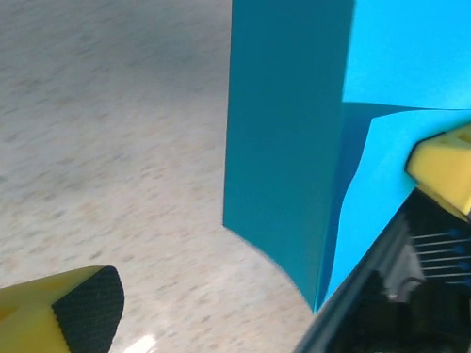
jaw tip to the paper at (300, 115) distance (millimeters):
67
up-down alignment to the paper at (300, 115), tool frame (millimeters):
up: 22
